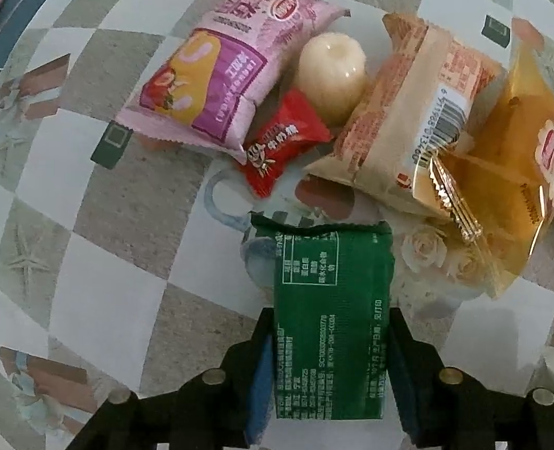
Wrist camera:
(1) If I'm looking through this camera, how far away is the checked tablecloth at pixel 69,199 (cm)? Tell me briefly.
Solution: Maybe 15.3 cm.
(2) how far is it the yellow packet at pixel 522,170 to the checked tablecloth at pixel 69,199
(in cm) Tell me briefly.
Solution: Around 21.8 cm, point to point.
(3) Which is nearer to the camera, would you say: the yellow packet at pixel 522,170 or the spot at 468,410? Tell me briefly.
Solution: Pretty sure it's the spot at 468,410.
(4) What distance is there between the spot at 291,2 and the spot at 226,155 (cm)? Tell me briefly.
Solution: The distance is about 7.8 cm.
